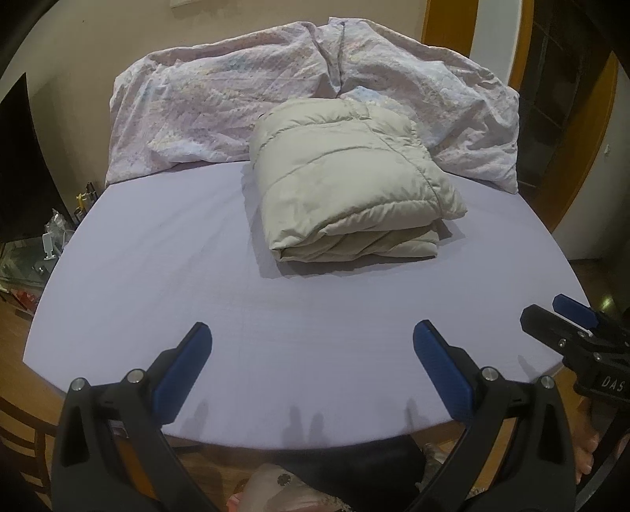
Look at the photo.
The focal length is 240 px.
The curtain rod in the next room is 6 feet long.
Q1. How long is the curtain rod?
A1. 6 feet

Q2. Please verify whether the lens is less than 20 inches from the spot at pixel (373, 182). (Y/N)
A2. Y.

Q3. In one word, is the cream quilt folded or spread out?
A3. Folded

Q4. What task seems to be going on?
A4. Someone seems to be using hand-held grippers to fold bedding and tidy the bed.

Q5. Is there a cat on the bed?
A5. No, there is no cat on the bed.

Q6. Check which of the spot at pixel (424, 289) and the spot at pixel (288, 447) is farther from the camera.
A6. The spot at pixel (424, 289).

Q7. Is the distance from the camera to the spot at pixel (221, 114) smaller than the distance from the camera to the lilac bed sheet at pixel (157, 284)? (Y/N)
A7. N.

Q8. As seen in the photo, which lies farther from the camera: the spot at pixel (308, 186) or the spot at pixel (134, 119)?
A8. The spot at pixel (134, 119).

